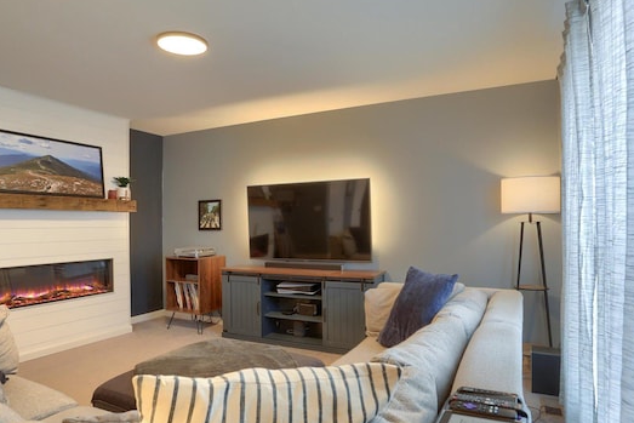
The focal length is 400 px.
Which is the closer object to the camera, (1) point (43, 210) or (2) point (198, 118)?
(1) point (43, 210)

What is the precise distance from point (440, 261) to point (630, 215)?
3.06m

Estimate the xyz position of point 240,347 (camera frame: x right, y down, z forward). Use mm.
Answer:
(-418, 738, 2156)

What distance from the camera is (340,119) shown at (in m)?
4.42

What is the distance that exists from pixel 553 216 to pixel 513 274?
61 centimetres

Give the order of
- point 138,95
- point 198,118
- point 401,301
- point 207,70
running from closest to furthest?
point 401,301, point 207,70, point 138,95, point 198,118

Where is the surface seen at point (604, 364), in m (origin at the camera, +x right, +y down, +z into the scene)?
(0.98, 0.52, 1.41)

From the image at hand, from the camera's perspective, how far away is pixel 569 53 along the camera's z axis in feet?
6.76

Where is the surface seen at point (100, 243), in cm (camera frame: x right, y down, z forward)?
(-245, 35, 437)

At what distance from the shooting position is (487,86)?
12.3 feet

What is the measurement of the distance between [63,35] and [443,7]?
2.37 metres

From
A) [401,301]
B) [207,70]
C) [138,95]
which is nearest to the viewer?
[401,301]

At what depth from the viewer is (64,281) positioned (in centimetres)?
410

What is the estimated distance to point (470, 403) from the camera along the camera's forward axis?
3.31 ft

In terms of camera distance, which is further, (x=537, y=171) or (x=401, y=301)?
(x=537, y=171)

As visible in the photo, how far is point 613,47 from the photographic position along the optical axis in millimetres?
1330

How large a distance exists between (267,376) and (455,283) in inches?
78.9

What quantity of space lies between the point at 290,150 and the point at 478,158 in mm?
2058

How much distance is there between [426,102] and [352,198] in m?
1.23

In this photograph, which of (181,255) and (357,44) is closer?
(357,44)

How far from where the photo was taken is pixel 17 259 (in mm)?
3629

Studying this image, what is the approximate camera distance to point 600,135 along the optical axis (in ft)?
5.03

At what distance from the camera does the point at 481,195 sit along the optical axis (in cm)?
380
